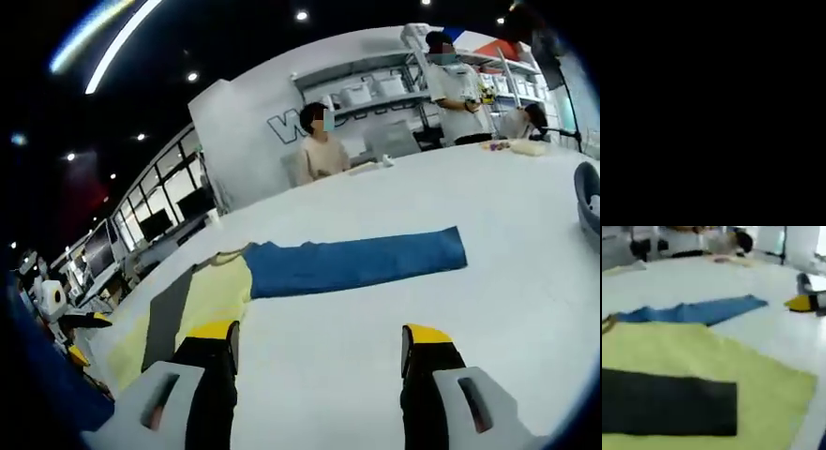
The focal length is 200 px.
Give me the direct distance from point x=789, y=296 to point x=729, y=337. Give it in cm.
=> Around 46.7 centimetres, point to point.
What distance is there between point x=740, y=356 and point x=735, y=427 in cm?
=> Looks like 14.8 centimetres.
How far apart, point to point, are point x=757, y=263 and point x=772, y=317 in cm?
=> Close to 120.6 centimetres.
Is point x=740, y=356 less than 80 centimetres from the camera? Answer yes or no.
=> yes
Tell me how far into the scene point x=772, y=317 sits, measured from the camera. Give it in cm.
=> Around 52.2 centimetres.
